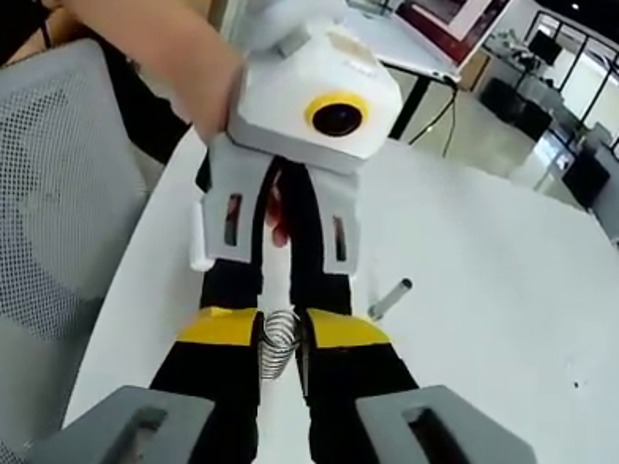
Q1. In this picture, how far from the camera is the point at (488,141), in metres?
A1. 3.130 metres

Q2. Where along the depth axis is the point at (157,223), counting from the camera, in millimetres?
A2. 319 millimetres

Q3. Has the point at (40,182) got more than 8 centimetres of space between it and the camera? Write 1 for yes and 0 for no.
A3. 1

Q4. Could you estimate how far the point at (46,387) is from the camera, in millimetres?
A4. 184 millimetres

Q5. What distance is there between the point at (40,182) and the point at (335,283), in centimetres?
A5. 22.0 centimetres

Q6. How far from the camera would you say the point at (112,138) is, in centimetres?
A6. 26.7 centimetres

